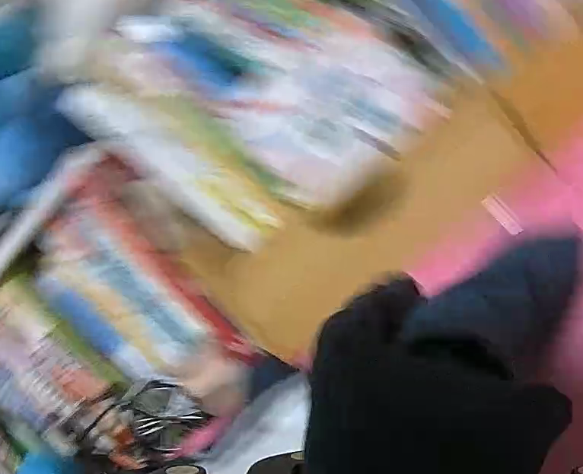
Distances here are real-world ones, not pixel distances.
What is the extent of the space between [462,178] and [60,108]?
33.6 cm

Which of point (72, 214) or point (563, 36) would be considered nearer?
point (563, 36)

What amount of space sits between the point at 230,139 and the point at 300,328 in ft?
0.53

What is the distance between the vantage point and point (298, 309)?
413mm

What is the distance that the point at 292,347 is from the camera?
422mm

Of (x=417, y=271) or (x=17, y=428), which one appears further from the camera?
(x=17, y=428)

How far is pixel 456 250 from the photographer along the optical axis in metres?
0.39

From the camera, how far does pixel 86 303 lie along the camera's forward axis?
1.587ft

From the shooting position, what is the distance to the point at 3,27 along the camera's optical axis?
1.406ft

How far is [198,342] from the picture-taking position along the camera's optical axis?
0.47 m

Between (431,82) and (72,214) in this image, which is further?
(72,214)

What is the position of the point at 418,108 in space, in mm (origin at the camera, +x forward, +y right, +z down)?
(377, 84, -89)

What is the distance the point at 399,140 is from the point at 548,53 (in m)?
0.12

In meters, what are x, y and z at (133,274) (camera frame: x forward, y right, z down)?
(0.463, -0.132, 0.028)

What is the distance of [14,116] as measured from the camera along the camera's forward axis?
42.9cm

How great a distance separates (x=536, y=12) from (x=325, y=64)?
16.2 cm

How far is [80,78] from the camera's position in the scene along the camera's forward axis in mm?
456

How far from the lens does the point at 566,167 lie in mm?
368

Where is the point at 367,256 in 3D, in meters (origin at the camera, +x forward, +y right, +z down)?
(0.399, 0.054, 0.013)

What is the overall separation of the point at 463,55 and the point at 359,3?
0.306 ft

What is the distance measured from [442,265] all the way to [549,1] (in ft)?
0.72
